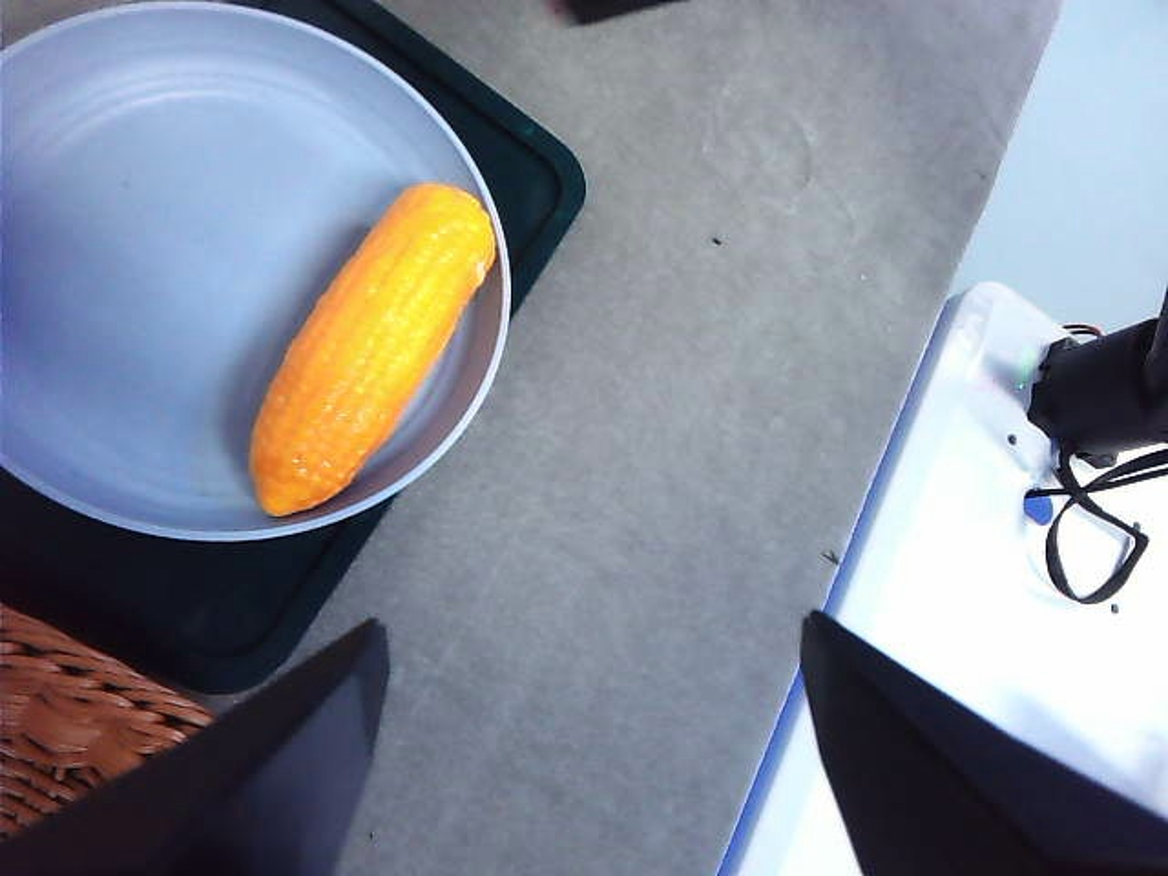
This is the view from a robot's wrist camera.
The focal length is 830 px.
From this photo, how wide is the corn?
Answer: Approximately 1.8 inches.
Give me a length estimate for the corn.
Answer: Approximately 5.5 inches.
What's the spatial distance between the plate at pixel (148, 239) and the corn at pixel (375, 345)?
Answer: Approximately 4.0 inches.
